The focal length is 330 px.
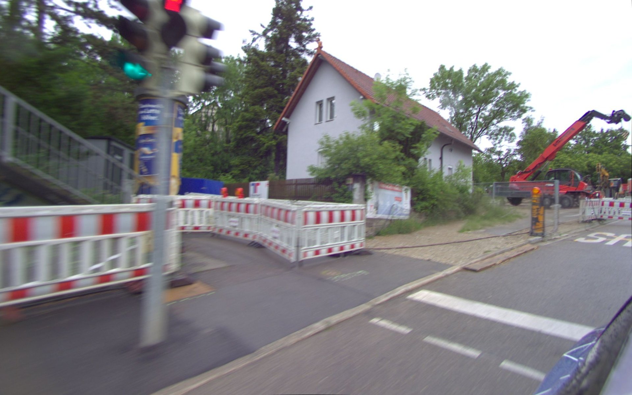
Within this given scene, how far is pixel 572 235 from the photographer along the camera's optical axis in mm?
11595

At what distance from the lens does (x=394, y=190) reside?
11290mm

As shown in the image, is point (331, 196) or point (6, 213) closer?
point (6, 213)

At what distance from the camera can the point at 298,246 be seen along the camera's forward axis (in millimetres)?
8171

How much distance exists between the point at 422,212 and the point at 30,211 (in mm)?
12139

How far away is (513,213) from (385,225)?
686cm

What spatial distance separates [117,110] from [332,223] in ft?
27.1

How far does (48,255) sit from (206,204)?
5469 mm

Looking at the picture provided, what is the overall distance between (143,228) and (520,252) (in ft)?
27.4

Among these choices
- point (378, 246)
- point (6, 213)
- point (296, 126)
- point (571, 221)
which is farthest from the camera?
point (296, 126)

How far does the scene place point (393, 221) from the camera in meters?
11.3

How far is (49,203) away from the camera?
5767 millimetres

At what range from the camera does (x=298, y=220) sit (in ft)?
19.5

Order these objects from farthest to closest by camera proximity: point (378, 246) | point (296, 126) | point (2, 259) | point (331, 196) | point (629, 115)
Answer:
point (629, 115)
point (296, 126)
point (331, 196)
point (378, 246)
point (2, 259)

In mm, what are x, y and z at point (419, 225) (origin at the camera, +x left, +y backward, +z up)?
(-3822, -11613, -1083)

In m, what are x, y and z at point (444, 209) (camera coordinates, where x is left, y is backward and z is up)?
(-6.14, -15.13, -0.71)

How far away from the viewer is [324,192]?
10776 mm

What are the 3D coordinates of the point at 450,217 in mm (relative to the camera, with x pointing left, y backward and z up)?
(-6512, -15342, -1063)

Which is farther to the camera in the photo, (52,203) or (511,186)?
(511,186)

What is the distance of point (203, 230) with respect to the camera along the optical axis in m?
9.29

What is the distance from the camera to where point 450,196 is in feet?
45.0

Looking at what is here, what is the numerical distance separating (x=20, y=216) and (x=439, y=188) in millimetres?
13287

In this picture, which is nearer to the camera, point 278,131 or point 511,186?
point 278,131
